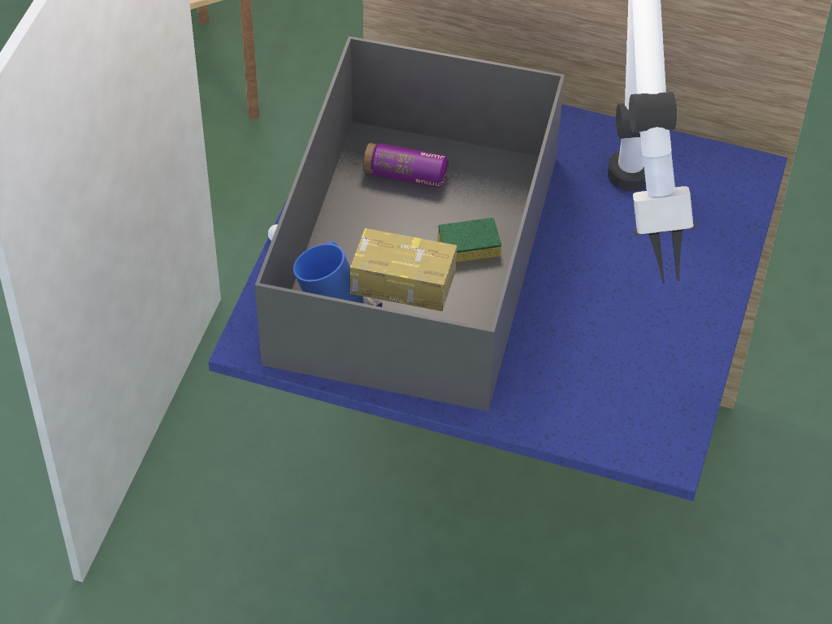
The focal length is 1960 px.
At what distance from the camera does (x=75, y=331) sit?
3735mm

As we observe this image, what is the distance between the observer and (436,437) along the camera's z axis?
4.405 m

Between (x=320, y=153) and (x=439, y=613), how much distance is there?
3.727 ft

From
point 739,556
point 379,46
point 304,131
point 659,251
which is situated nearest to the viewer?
point 659,251

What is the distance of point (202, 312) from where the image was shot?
452.4cm

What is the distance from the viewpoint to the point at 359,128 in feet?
12.217

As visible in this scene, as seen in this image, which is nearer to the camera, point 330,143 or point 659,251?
point 659,251

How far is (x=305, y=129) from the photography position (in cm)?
498.5

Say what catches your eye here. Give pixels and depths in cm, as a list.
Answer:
- sponge [472,239]: 351.4 cm
- mug [325,272]: 335.2 cm

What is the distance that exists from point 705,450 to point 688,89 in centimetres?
80.8

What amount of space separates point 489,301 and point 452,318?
2.95 inches

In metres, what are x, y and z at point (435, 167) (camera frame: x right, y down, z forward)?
(0.036, -0.264, 3.589)

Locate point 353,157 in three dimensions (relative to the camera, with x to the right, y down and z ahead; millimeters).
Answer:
(-116, -290, 3678)

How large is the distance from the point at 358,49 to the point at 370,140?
0.659ft

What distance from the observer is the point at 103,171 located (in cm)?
366.8

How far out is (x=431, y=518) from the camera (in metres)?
4.272

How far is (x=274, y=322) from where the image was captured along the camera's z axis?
3.274 meters

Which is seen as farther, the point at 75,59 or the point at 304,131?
the point at 304,131
